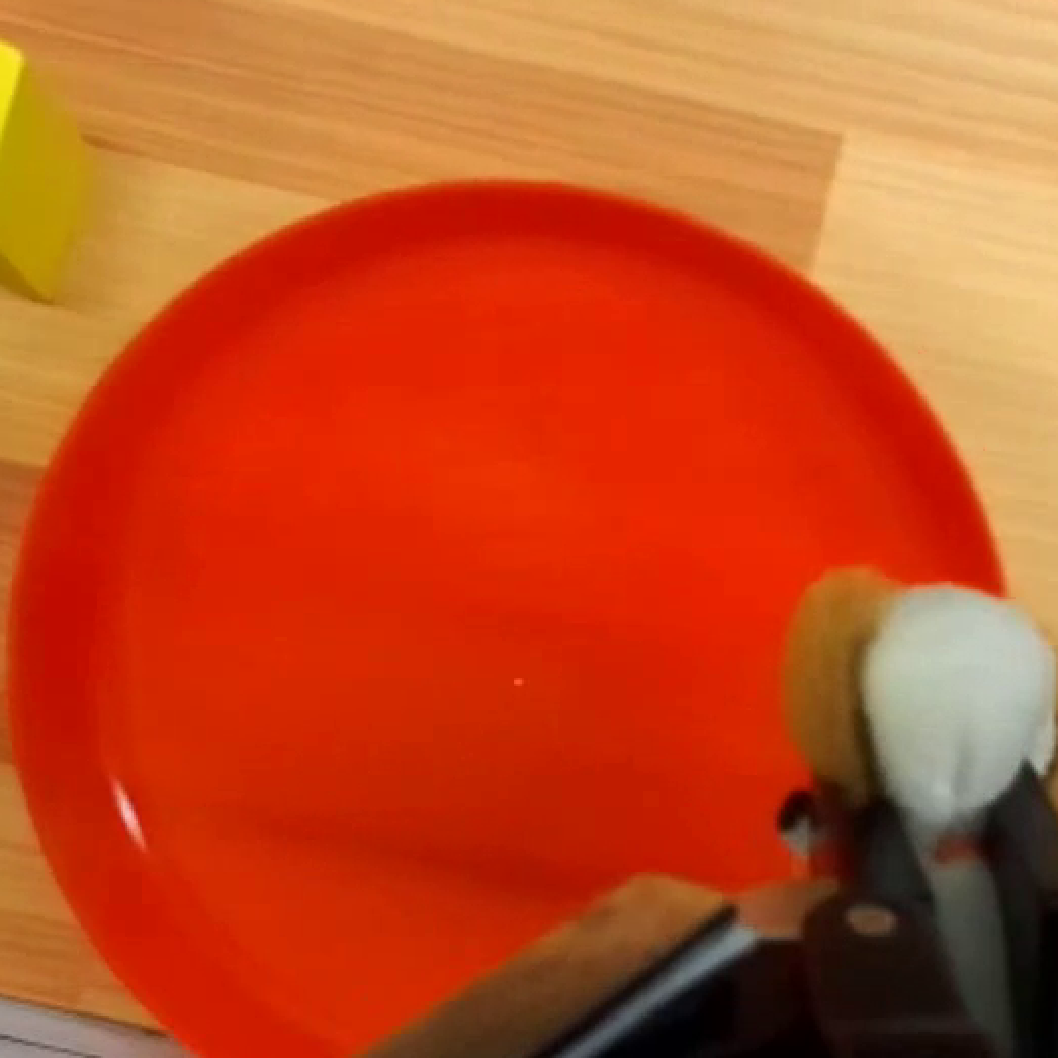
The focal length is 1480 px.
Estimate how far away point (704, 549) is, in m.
0.285
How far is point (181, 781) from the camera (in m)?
0.296
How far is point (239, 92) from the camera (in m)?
0.274
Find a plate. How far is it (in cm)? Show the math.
Pixel: (472, 468)
Opposite edges: (20, 779), (907, 384)
Size in the image = √((907 − 20)² + (779 − 384)²) = 971 px
Actual size ≈ 18.1 cm
Depth = focal length × actual size / size in the image = 1480 × 18.1 / 971 = 27.6 cm
